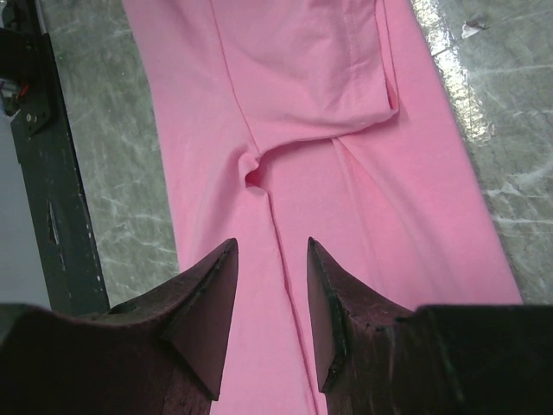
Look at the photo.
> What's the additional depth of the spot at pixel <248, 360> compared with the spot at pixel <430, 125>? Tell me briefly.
Around 3.2 inches deeper.
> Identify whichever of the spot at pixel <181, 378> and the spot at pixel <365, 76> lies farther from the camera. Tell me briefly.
That would be the spot at pixel <365, 76>.
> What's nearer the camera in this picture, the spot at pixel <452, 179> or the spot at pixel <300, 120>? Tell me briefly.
Should be the spot at pixel <452, 179>.
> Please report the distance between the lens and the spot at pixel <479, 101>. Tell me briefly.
7.8 inches, roughly.
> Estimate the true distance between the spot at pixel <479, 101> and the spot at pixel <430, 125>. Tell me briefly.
Just about 1.2 inches.
